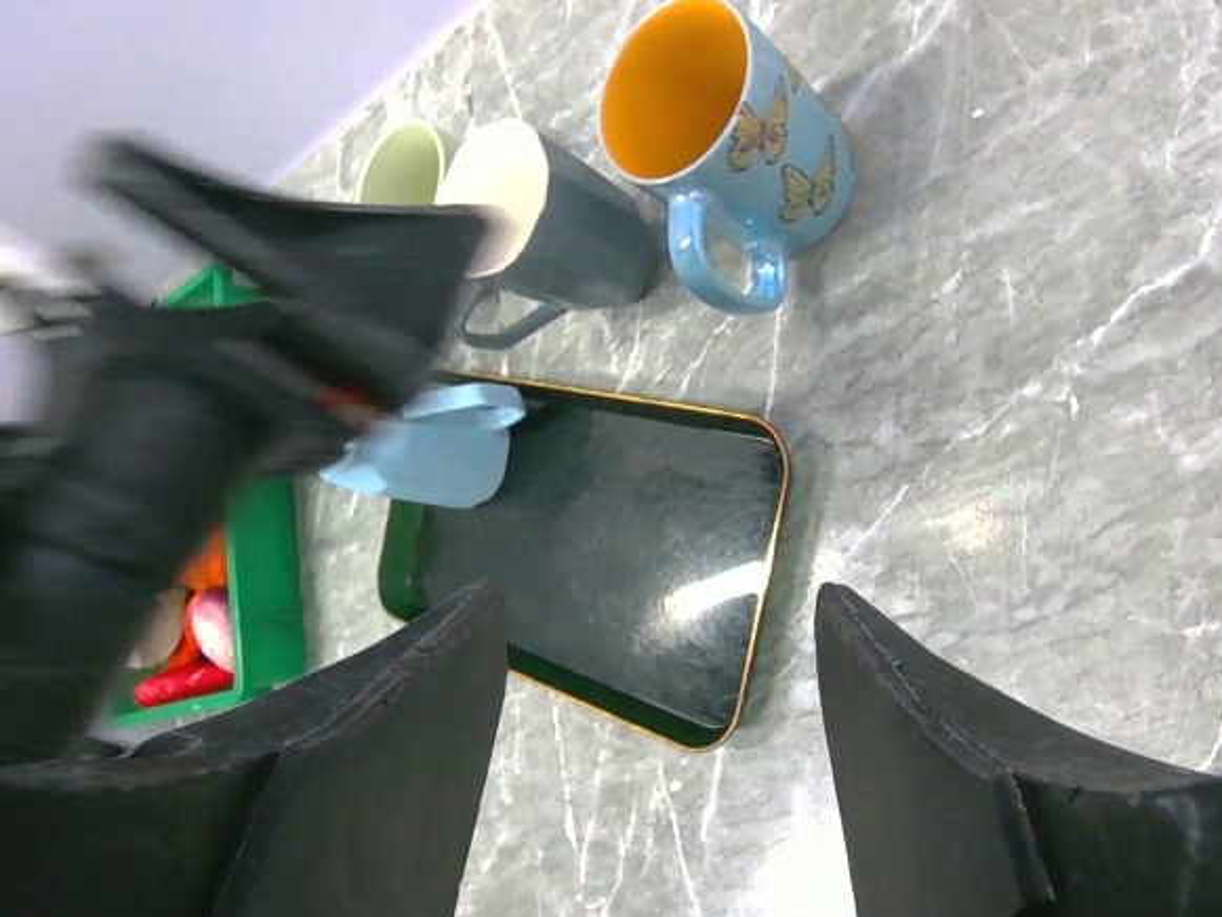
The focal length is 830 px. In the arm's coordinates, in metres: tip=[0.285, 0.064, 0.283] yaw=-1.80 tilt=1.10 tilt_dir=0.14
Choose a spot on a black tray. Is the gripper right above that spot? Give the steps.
Black tray: pixel (627, 531)
Going straight down, the gripper lands at: (1036, 596)
Gap right in the image ≈ -0.231 m
Gap up in the image ≈ 0.038 m
Image right, in the arm's axes = (cos(yaw), sin(yaw)) = (cos(-1.80), sin(-1.80)) = (-0.227, -0.974)
Image up, in the arm's axes = (-sin(yaw), cos(yaw)) = (0.974, -0.227)
Move = gap right × image right + gap up × image up = -0.231 × (-0.227, -0.974) + 0.038 × (0.974, -0.227) = (0.089, 0.216) m
Goal = tip + move = (0.285, 0.064) + (0.089, 0.216) = (0.374, 0.280) m
Distance to move = √(0.089² + 0.216²) = 0.234 m
Lined up (within 0.02 m)? 0.234 ≥ 0.02, so no
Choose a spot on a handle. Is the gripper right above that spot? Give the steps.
Handle: pixel (688, 209)
Going straight down, the gripper lands at: (1036, 596)
Gap right in the image ≈ -0.114 m
Gap up in the image ≈ 0.170 m
Image right, in the arm's axes = (cos(yaw), sin(yaw)) = (cos(-1.80), sin(-1.80)) = (-0.227, -0.974)
Image up, in the arm's axes = (-sin(yaw), cos(yaw)) = (0.974, -0.227)
Move = gap right × image right + gap up × image up = -0.114 × (-0.227, -0.974) + 0.170 × (0.974, -0.227) = (0.191, 0.072) m
Goal = tip + move = (0.285, 0.064) + (0.191, 0.072) = (0.476, 0.136) m
Distance to move = √(0.191² + 0.072²) = 0.204 m
Lined up (within 0.02 m)? 0.204 ≥ 0.02, so no
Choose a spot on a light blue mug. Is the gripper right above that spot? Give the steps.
Light blue mug: pixel (442, 453)
Going straight down, the gripper lands at: (1036, 596)
Gap right in the image ≈ -0.333 m
Gap up in the image ≈ 0.087 m
Image right, in the arm's axes = (cos(yaw), sin(yaw)) = (cos(-1.80), sin(-1.80)) = (-0.227, -0.974)
Image up, in the arm's axes = (-sin(yaw), cos(yaw)) = (0.974, -0.227)
Move = gap right × image right + gap up × image up = -0.333 × (-0.227, -0.974) + 0.087 × (0.974, -0.227) = (0.160, 0.305) m
Goal = tip + move = (0.285, 0.064) + (0.160, 0.305) = (0.445, 0.369) m
Distance to move = √(0.160² + 0.305²) = 0.344 m
Lined up (within 0.02 m)? 0.344 ≥ 0.02, so no
